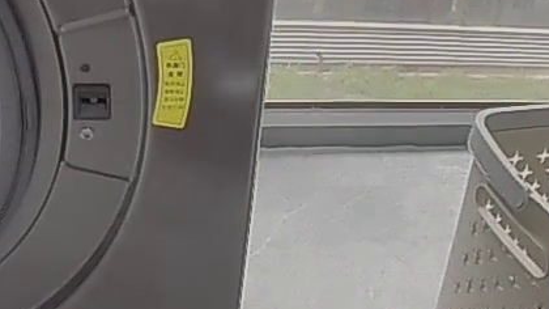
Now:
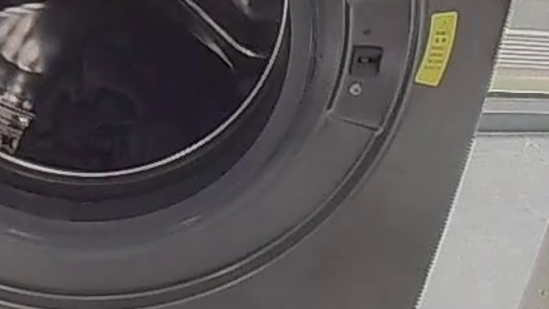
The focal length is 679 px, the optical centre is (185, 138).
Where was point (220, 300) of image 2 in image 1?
out of view
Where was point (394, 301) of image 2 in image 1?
out of view
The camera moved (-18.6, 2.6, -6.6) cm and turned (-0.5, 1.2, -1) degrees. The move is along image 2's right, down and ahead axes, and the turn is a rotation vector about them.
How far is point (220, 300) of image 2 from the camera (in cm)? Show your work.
Match in image 1: out of view, so can't triangulate
Depth by eye ~ 55.4 cm
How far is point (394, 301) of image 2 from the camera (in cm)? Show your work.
Match in image 1: out of view, so can't triangulate
Depth by eye ~ 57.5 cm
